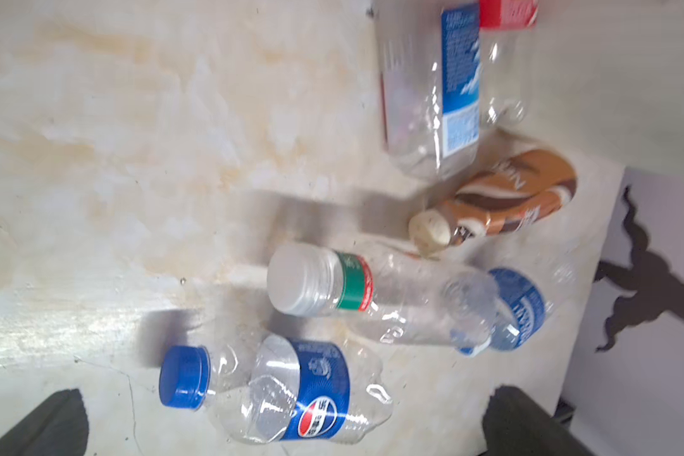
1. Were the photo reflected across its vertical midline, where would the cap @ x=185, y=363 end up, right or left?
right
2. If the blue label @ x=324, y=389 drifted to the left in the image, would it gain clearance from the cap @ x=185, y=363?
no
